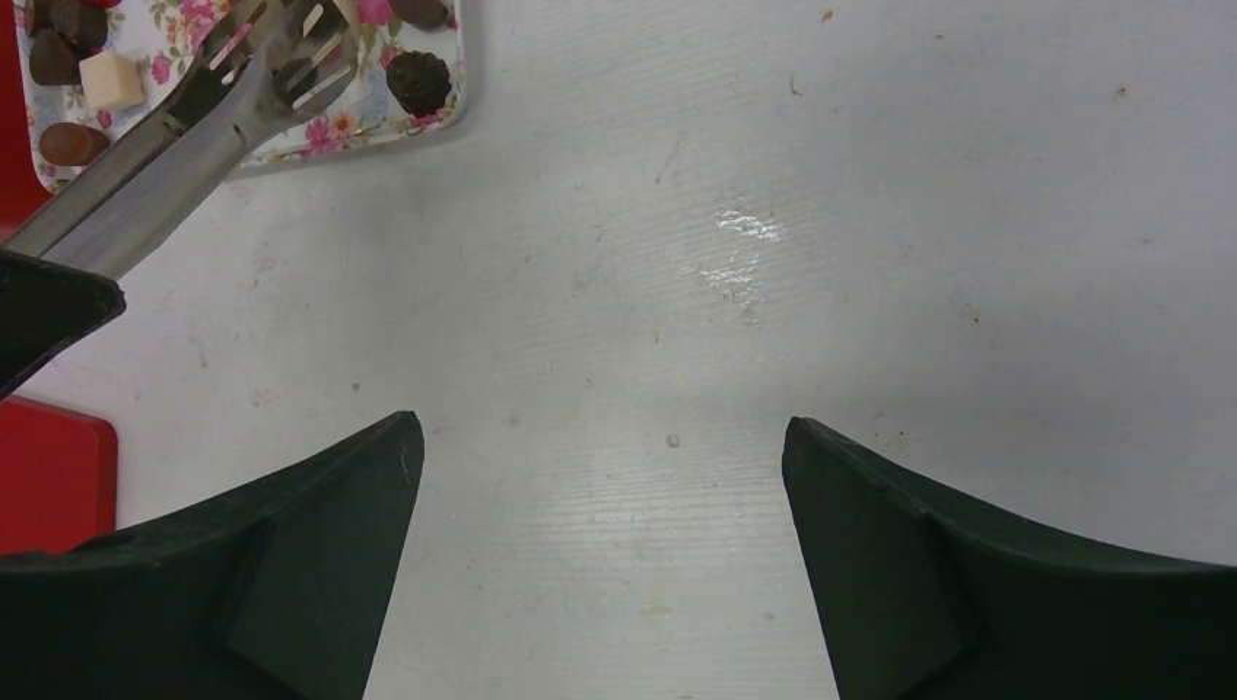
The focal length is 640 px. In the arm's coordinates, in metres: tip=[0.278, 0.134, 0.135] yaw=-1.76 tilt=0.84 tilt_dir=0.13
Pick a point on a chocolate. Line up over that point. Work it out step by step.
Chocolate: at (419, 76)
Spot straight below the gripper: (705, 366)
Error right in the image ~ -0.132 m
Error up in the image ~ 0.131 m
Image right, in the arm's axes = (cos(yaw), sin(yaw)) = (cos(-1.76), sin(-1.76)) = (-0.188, -0.982)
Image up, in the arm's axes = (-sin(yaw), cos(yaw)) = (0.982, -0.188)
Move = error right * image right + error up * image up = -0.132 * (-0.188, -0.982) + 0.131 * (0.982, -0.188) = (0.153, 0.105) m
Target = tip + move = (0.278, 0.134) + (0.153, 0.105) = (0.431, 0.239) m
Distance to move = sqrt(0.153**2 + 0.105**2) = 0.186 m
Already lined up (within 0.02 m)? 0.186 >= 0.02, so no
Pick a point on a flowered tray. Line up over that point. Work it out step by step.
Flowered tray: at (161, 28)
Spot straight below the gripper: (705, 366)
Error right in the image ~ -0.308 m
Error up in the image ~ 0.178 m
Image right, in the arm's axes = (cos(yaw), sin(yaw)) = (cos(-1.76), sin(-1.76)) = (-0.188, -0.982)
Image up, in the arm's axes = (-sin(yaw), cos(yaw)) = (0.982, -0.188)
Move = error right * image right + error up * image up = -0.308 * (-0.188, -0.982) + 0.178 * (0.982, -0.188) = (0.233, 0.269) m
Target = tip + move = (0.278, 0.134) + (0.233, 0.269) = (0.511, 0.403) m
Distance to move = sqrt(0.233**2 + 0.269**2) = 0.356 m
Already lined up (within 0.02 m)? 0.356 >= 0.02, so no
